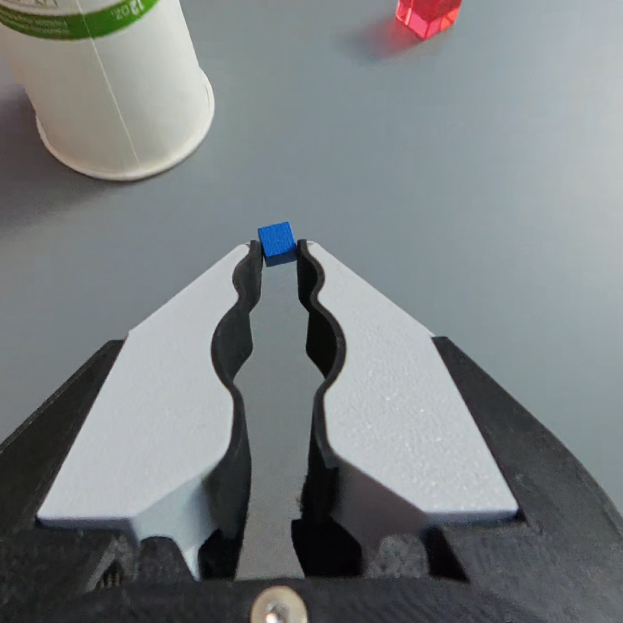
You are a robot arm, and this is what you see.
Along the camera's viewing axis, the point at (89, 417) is 8 centimeters out.
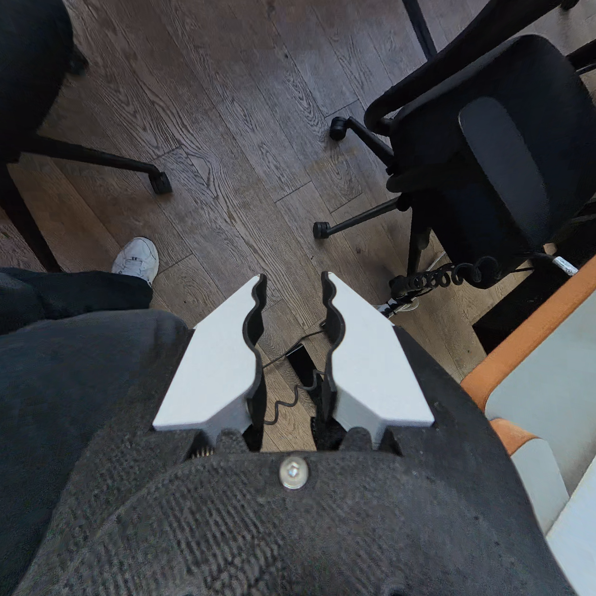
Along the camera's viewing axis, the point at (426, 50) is 101 centimeters out.
